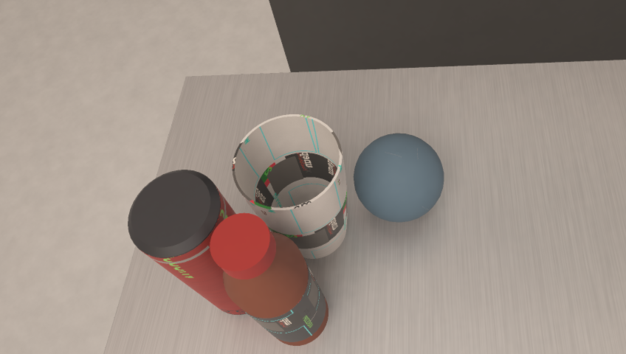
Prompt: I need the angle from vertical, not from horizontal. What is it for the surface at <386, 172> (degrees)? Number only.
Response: 65

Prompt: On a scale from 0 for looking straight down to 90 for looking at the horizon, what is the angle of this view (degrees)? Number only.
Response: 31

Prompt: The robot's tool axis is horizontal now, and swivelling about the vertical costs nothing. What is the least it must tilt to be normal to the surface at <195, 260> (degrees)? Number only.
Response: 0

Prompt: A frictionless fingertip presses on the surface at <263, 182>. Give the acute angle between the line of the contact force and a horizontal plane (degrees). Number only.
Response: 4

